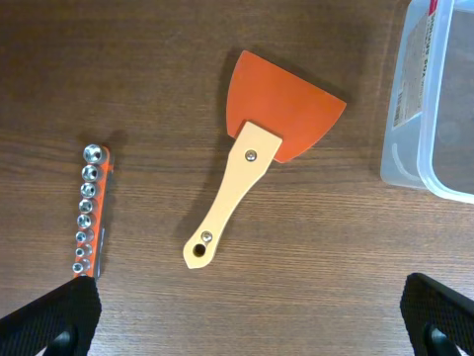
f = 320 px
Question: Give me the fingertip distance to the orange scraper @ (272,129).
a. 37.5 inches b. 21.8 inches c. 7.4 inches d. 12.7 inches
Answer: c. 7.4 inches

